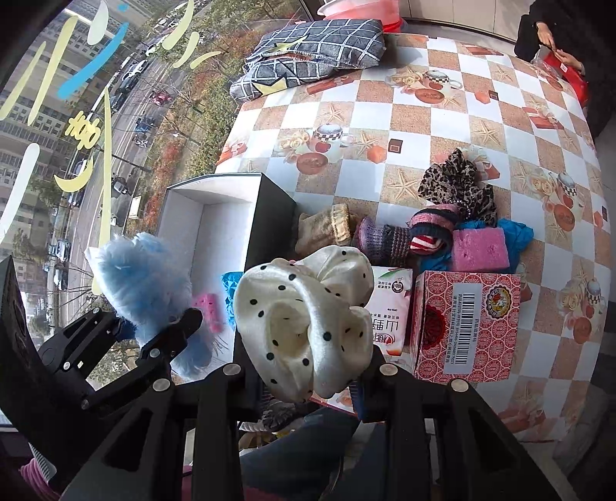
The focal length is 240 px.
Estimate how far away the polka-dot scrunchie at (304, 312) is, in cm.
8.7
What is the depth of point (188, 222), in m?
0.394
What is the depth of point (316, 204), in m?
0.343
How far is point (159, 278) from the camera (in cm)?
12.0
